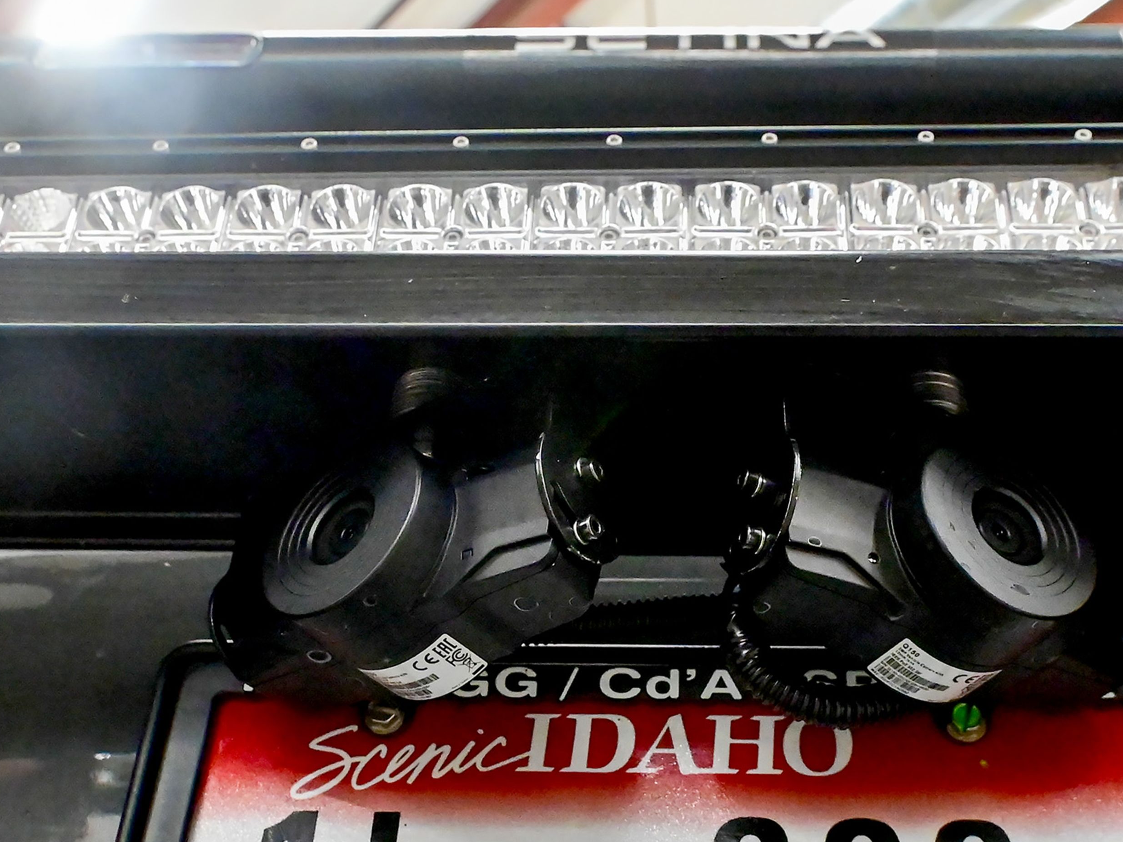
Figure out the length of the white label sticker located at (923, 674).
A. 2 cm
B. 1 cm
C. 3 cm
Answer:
C
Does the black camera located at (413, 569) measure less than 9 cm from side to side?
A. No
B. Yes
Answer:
A
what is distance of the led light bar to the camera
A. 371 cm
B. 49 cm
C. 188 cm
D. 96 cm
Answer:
B
